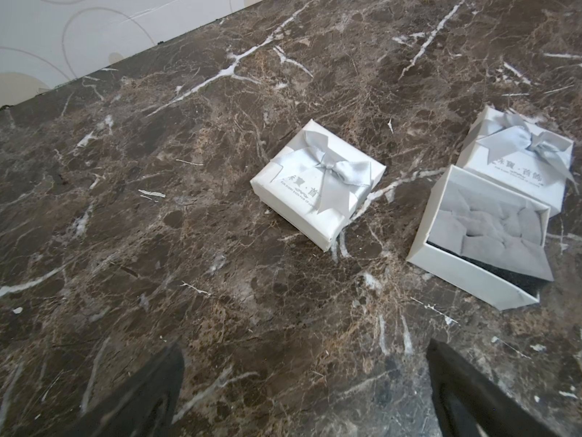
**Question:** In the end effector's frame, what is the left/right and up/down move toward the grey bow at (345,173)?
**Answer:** right: 2.9 cm, up: 3.4 cm

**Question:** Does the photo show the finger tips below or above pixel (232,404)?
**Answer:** above

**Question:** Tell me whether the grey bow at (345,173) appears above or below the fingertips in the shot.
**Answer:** above

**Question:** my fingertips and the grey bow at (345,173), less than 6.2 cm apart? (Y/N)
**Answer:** N

